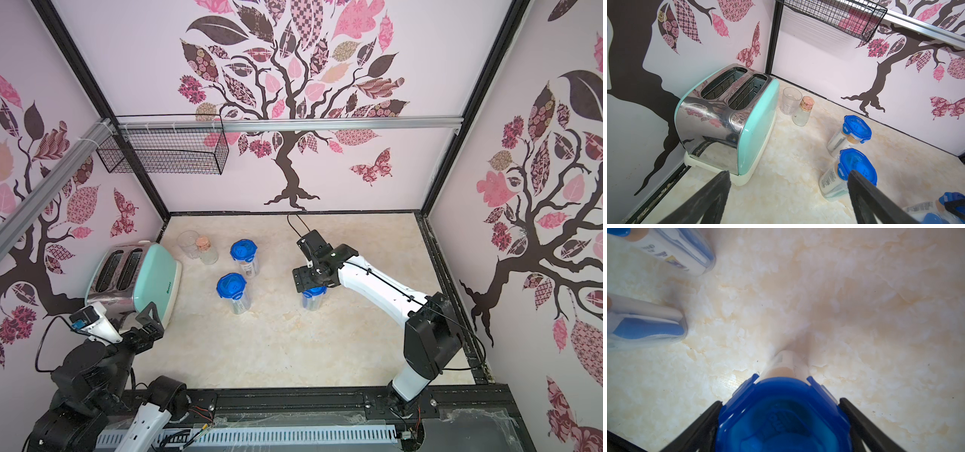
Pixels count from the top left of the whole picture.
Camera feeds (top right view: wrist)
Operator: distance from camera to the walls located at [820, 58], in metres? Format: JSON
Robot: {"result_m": 0.655}
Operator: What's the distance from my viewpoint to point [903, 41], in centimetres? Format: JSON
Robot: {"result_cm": 53.2}
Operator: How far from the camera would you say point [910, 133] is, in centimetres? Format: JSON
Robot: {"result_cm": 73.1}
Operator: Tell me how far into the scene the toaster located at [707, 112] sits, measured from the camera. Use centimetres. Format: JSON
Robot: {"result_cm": 24.2}
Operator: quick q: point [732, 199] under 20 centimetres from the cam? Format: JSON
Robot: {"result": false}
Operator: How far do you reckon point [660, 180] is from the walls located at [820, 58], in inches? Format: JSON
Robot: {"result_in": 28.9}
